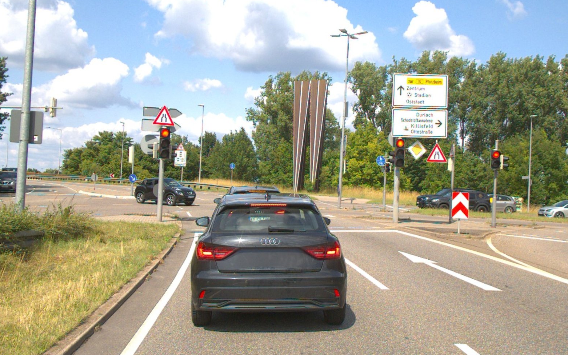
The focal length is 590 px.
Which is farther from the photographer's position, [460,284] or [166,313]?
[460,284]

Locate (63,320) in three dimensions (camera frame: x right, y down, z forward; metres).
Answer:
(-2.23, 1.39, 5.90)

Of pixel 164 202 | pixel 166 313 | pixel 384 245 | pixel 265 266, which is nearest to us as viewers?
pixel 265 266

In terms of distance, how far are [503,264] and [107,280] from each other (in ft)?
25.8

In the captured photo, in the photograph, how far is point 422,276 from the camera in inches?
399

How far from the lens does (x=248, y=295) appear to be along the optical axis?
5982mm

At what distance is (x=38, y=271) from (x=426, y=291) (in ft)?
18.7

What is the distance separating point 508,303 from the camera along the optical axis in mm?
7982

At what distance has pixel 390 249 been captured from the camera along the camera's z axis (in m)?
14.1

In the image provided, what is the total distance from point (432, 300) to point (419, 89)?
1725 centimetres

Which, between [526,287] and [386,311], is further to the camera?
[526,287]

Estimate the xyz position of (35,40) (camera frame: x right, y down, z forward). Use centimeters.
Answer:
(-476, -250, 1120)

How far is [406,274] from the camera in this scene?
10304 mm

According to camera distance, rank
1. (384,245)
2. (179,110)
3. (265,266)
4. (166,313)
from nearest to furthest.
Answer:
(265,266)
(166,313)
(384,245)
(179,110)

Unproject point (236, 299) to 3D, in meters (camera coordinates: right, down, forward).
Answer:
(-0.49, 1.20, 6.00)

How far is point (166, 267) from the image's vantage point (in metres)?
11.0

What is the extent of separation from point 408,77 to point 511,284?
15.8m

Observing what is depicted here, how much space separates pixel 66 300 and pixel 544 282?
755 cm

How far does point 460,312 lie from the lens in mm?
7231

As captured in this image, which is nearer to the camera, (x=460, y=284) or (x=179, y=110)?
(x=460, y=284)

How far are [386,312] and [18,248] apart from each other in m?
5.80

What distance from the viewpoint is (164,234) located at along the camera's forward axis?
16.2 m

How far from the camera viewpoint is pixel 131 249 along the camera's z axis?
12095mm
